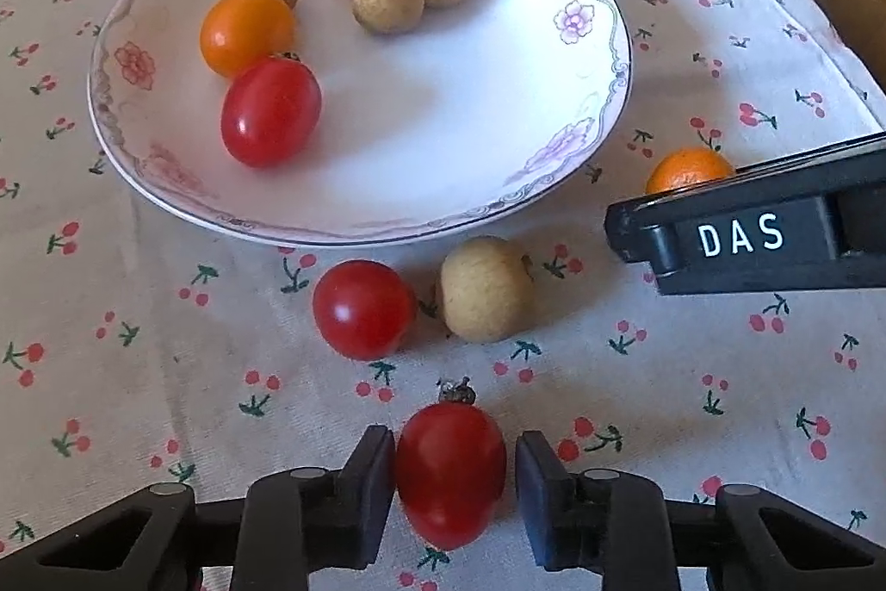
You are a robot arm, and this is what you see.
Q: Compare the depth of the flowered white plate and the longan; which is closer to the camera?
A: the longan
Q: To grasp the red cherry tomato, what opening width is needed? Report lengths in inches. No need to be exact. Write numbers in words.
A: one inch
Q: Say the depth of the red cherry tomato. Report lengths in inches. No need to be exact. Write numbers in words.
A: six inches
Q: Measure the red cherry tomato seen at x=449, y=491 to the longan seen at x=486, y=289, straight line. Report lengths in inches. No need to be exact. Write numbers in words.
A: two inches
